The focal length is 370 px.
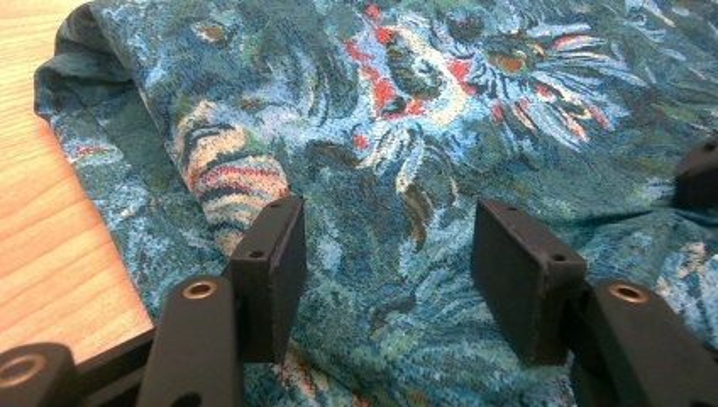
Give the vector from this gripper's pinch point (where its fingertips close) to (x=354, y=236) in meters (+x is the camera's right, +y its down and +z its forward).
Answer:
(-0.011, 0.001, -0.016)

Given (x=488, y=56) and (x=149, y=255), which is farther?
(x=488, y=56)

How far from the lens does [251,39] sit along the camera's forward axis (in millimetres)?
130

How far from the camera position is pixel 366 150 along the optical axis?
115 millimetres

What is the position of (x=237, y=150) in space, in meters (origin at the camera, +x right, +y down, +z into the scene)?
(-0.034, -0.015, 0.103)

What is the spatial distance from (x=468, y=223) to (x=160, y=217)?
83mm

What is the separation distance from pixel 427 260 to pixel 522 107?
0.276ft

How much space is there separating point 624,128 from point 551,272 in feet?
0.36

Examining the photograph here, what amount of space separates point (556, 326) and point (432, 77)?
0.350 ft

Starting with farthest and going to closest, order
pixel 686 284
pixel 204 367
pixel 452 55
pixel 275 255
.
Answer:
pixel 452 55
pixel 686 284
pixel 275 255
pixel 204 367

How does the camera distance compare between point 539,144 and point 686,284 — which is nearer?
point 686,284

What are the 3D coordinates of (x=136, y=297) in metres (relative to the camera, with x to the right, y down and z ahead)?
(-0.058, 0.025, 0.096)

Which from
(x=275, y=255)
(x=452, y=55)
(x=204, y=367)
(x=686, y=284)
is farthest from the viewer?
(x=452, y=55)

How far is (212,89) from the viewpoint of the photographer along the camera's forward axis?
0.11m

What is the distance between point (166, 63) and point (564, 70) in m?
0.16

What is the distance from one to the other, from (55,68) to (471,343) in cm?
14.6

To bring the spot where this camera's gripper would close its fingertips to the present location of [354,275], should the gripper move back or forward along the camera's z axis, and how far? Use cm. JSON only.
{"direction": "back", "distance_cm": 2.1}

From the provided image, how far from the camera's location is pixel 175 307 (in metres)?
0.06

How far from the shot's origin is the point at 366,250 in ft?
0.32

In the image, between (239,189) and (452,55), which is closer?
(239,189)

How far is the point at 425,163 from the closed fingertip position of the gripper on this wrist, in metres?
0.02

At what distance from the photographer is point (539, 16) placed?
0.615ft

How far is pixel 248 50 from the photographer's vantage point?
0.416ft

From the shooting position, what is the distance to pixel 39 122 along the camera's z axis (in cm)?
12.3

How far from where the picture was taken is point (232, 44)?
0.411 ft

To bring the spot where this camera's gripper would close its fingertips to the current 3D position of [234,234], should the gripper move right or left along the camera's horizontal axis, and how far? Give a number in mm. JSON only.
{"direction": "left", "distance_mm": 41}

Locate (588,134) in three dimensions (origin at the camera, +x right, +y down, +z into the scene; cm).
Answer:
(8.5, -2.5, 13.5)
